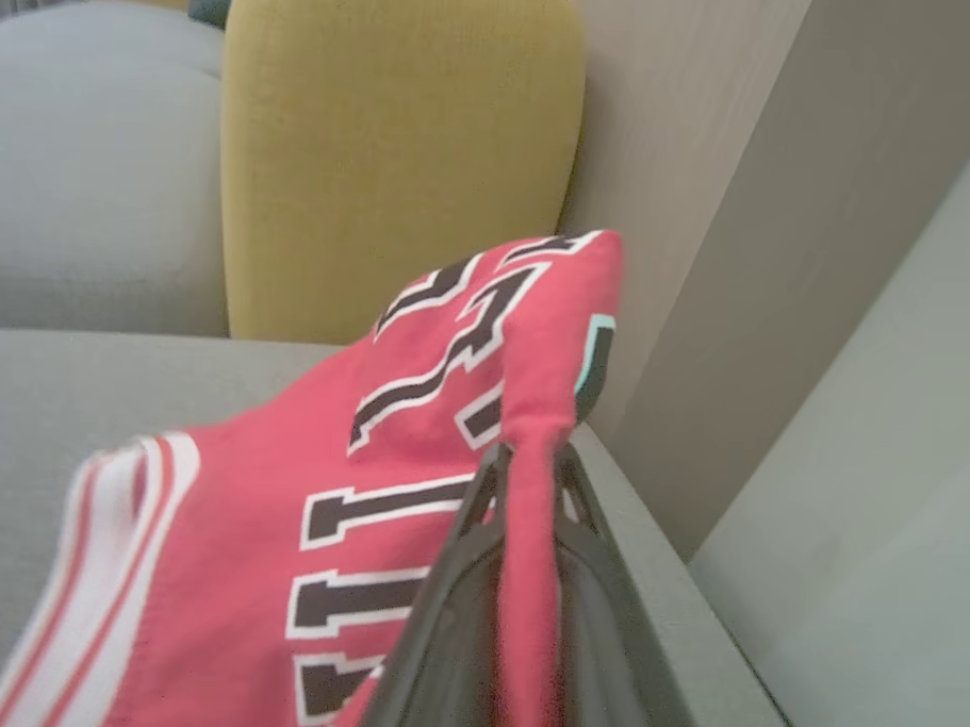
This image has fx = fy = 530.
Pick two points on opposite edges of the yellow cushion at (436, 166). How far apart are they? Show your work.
True size ~ 29.2 cm
Endpoints: (222, 166), (571, 166)
Apparent size = 571 - 222 = 349 px
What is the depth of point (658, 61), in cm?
39.1
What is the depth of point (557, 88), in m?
0.434
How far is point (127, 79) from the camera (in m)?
0.867
